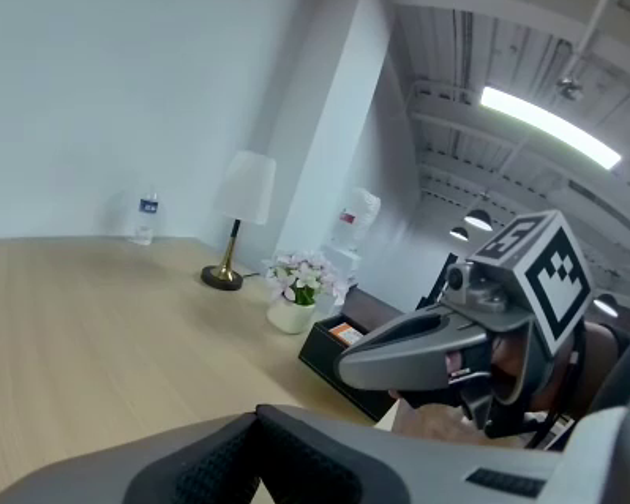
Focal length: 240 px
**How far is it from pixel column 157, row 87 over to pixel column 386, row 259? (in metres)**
4.52m.

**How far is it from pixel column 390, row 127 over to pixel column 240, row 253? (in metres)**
2.45m.

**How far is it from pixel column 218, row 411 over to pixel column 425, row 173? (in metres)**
5.20m.

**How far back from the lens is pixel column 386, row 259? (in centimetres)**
469cm.

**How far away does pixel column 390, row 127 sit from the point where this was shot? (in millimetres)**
2738mm.

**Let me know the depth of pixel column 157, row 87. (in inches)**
25in.

